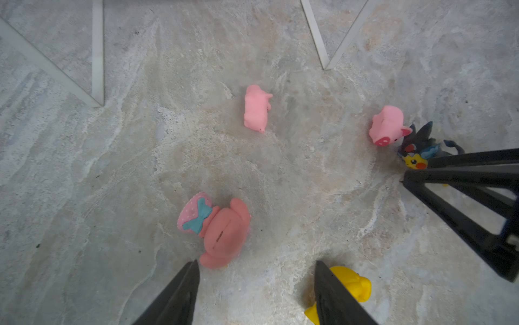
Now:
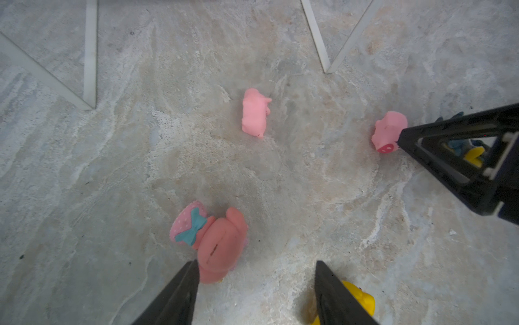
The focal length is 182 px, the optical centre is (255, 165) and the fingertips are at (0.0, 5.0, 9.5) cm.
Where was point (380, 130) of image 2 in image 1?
[377, 124]
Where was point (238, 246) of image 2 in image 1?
[242, 234]
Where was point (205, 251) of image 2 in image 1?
[210, 238]
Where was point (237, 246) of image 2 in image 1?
[241, 235]
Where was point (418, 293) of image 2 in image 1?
[413, 279]
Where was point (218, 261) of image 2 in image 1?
[223, 248]
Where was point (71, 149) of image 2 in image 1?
[81, 144]
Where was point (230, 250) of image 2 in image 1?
[234, 239]
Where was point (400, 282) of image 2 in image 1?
[396, 268]
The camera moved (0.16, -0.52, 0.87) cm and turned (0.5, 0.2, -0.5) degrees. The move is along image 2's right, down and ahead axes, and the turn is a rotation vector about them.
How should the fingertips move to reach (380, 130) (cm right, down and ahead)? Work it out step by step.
Same point in image 1: (377, 124)
Lens distortion: small
Corrected for the turn = (377, 124) rotated by (-0.5, -0.2, 0.5) degrees = (376, 127)
Parallax in x = 376 − 380 = -4 px, too small to triangulate
Estimated depth ≈ 20.6 cm
Right of the camera ≈ 14.2 cm
Down from the camera ≈ -3.7 cm
From the fingertips = (right, down, depth) − fingertips = (14.2, -3.7, 20.6) − (0.0, 5.0, 9.5) = (14.2, -8.7, 11.1) cm
Would closing now pinch that exact spot? no
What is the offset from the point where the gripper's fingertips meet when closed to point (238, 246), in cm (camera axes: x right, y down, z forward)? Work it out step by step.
Same point in image 1: (242, 234)
Lens distortion: small
Corrected for the turn = (242, 234) rotated by (-0.5, -0.2, 0.5) degrees = (241, 236)
Parallax in y = 236 − 246 = -10 px
Pixels from centre = 236 − 165 = 71 px
Depth = (focal length × move down − pixels from centre × move ahead) / parallax = (182 × (-0.52) − 71 × 0.87) / (-10) = (-94.64 − 61.77) / (-10) = -156.41 / (-10) = 15.6 cm
Right of the camera ≈ -1.5 cm
Down from the camera ≈ 6.5 cm
From the fingertips = (right, down, depth) − fingertips = (-1.5, 6.5, 15.6) − (0.0, 5.0, 9.5) = (-1.5, 1.5, 6.1) cm
Would closing now pinch that exact spot? no
